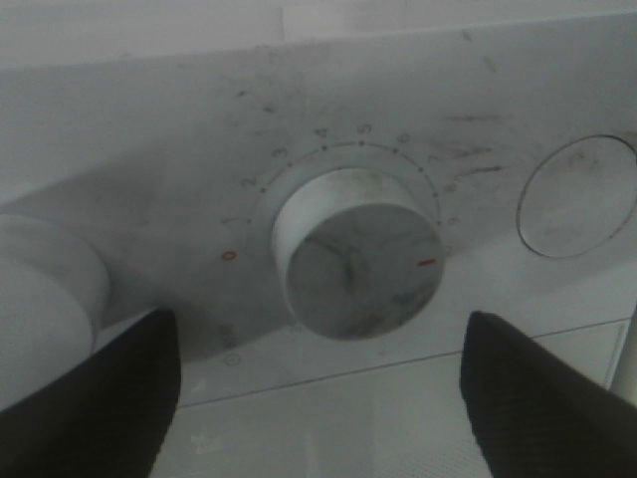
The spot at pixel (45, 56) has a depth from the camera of 10 cm.
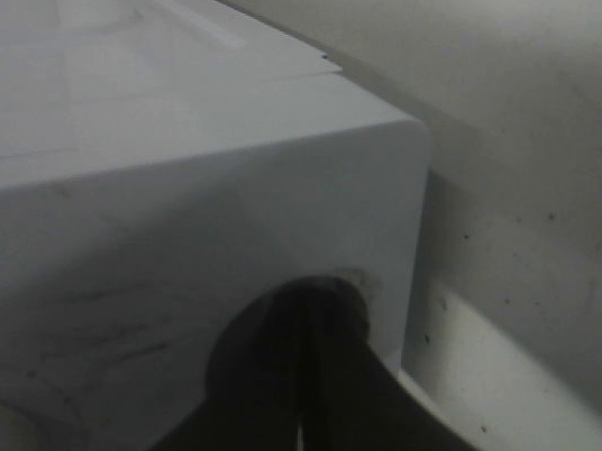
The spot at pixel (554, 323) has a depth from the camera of 11 cm.
